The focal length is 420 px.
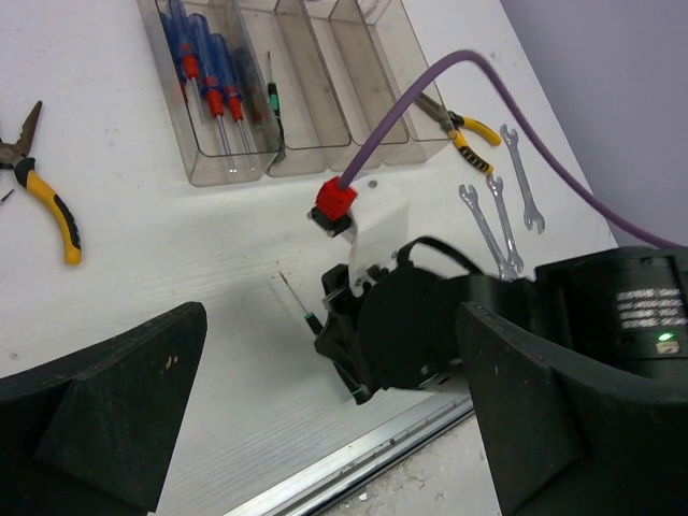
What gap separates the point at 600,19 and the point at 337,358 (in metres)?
0.74

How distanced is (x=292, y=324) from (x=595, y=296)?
0.871ft

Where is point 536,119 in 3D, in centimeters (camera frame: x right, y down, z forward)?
(32.5, -24.6, 71.3)

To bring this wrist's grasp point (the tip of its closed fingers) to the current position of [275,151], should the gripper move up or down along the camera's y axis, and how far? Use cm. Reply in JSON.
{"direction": "up", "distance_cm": 12.3}

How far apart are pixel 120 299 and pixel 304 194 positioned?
205 millimetres

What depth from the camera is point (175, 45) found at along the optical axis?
1.340ft

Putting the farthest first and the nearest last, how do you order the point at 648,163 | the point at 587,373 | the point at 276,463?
the point at 648,163 → the point at 276,463 → the point at 587,373

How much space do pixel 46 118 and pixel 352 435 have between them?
15.21 inches

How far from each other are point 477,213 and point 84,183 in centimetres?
45.4

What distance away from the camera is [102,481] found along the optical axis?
0.288 ft

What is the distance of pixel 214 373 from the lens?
0.35m

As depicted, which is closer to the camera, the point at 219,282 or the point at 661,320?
the point at 661,320

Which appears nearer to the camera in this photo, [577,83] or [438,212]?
[438,212]

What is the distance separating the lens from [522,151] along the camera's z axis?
664 millimetres

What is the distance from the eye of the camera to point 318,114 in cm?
48.3

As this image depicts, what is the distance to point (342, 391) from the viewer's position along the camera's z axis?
401 millimetres

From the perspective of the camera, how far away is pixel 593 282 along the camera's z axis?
0.655ft

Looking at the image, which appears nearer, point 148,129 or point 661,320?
point 661,320

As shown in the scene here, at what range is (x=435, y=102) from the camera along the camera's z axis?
22.31 inches

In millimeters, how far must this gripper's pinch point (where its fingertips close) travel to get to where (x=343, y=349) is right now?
197

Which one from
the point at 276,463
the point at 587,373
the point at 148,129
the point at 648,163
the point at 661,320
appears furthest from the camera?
the point at 648,163

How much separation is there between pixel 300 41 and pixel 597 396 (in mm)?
528

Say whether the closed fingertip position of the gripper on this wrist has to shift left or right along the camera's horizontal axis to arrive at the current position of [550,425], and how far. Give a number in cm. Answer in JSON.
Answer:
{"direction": "right", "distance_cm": 4.6}

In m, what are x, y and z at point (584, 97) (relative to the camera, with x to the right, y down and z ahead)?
(0.426, -0.299, 0.745)

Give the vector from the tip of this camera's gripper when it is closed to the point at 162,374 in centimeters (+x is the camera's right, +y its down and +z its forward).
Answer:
(-4.5, 1.4, -3.4)

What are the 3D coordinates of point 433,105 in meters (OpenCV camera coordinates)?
(0.119, -0.216, 0.571)

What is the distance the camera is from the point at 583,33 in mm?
723
